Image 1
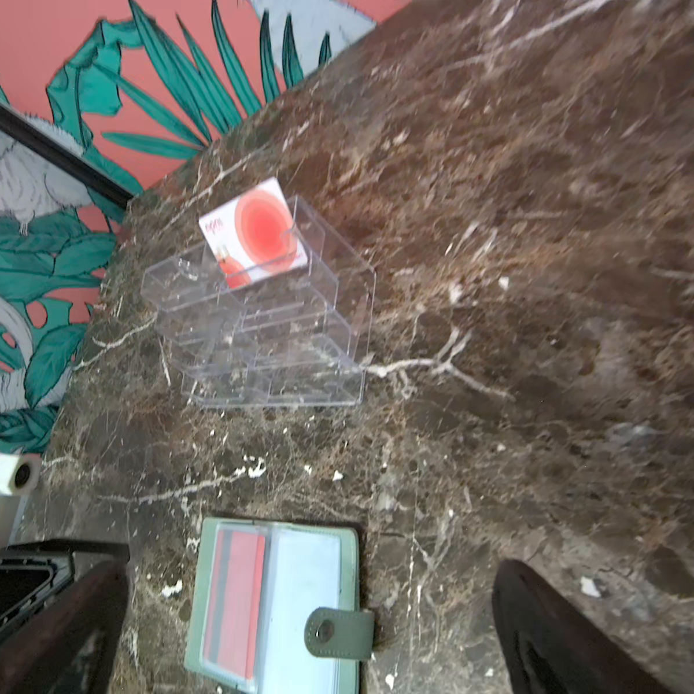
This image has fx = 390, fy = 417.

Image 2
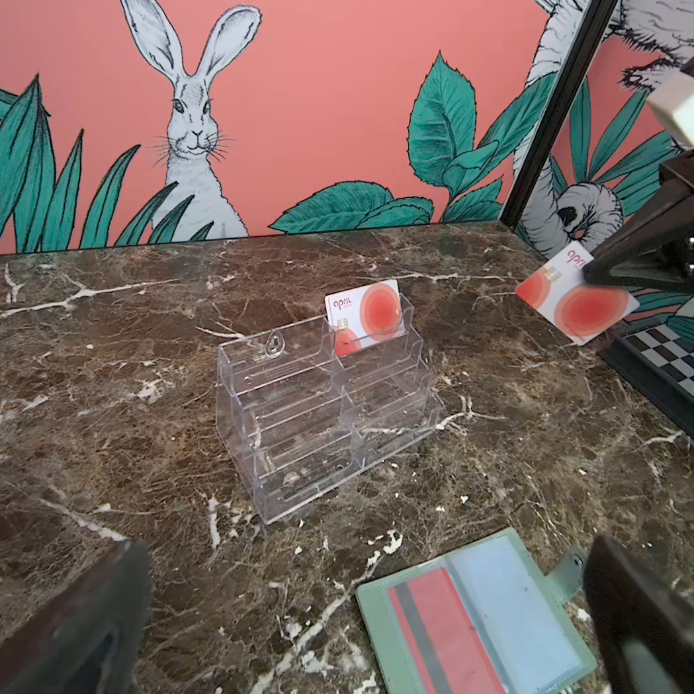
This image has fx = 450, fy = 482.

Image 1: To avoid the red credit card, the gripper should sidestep right.
